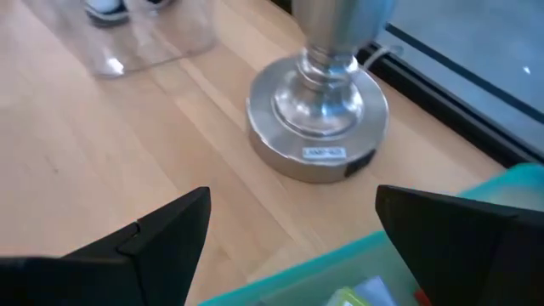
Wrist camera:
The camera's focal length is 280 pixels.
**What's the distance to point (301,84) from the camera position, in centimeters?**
22.0 cm.

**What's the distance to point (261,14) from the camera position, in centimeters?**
36.1 cm.

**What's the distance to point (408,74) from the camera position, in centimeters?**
29.0 cm.

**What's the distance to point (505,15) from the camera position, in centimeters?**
173.6 cm.

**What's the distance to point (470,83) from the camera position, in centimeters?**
144.7 cm.

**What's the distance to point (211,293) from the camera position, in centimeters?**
20.2 cm.

